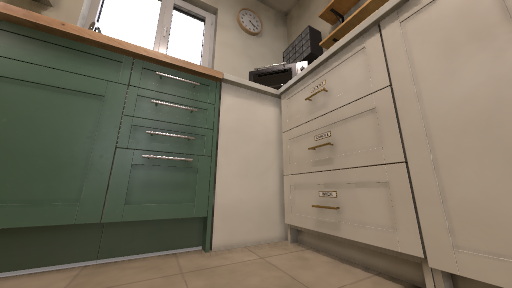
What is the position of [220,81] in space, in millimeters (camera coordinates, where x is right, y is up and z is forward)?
(-199, 350, 1020)

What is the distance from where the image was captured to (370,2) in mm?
1125

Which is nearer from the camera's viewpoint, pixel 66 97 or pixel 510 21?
pixel 510 21

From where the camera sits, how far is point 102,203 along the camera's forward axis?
67.6 cm

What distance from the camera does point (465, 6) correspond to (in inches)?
18.51

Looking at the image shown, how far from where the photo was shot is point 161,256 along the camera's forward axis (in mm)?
759

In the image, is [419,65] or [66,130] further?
[66,130]

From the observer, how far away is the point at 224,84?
1038mm

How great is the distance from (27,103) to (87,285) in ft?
2.132

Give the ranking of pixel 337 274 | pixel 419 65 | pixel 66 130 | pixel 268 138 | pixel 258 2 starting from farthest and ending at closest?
pixel 258 2 > pixel 268 138 > pixel 66 130 > pixel 337 274 > pixel 419 65

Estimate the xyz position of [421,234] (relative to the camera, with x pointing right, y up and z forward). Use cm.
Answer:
(45.0, -24.6, 49.5)

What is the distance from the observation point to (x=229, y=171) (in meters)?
0.940

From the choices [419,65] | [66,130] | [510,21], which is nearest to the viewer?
[510,21]

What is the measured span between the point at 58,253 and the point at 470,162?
1.267m

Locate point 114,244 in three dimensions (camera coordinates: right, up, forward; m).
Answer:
(-0.557, -0.395, 0.716)

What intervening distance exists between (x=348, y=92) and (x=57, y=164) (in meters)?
1.120

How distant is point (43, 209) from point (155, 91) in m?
0.577

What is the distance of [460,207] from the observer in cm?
43.4

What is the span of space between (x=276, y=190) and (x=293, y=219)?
0.185 m

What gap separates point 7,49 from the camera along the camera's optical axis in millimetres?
644

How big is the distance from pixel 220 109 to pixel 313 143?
20.43 inches

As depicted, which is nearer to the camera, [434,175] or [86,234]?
[434,175]

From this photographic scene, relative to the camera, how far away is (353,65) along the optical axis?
29.05 inches
